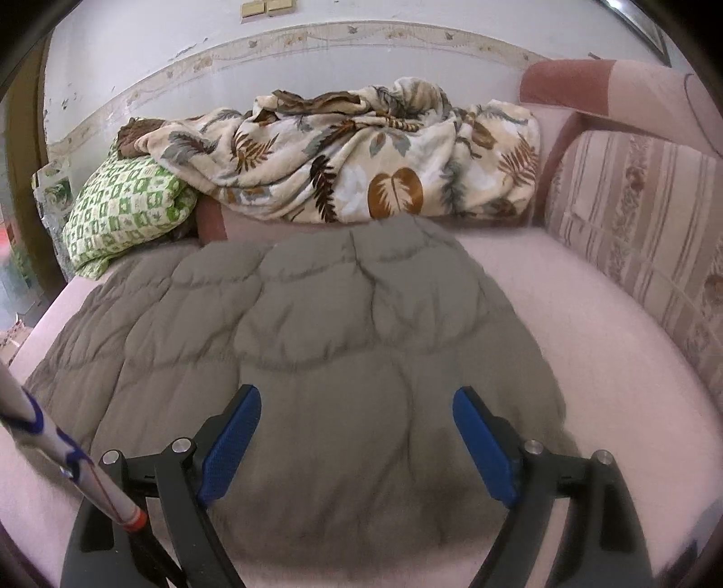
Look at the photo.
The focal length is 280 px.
farther from camera: the surface at (265,121) than the surface at (334,288)? Answer: Yes.
farther from camera: the surface at (561,357) than the surface at (234,442)? Answer: Yes.
farther from camera: the surface at (219,260) than the surface at (468,151)? Answer: No.
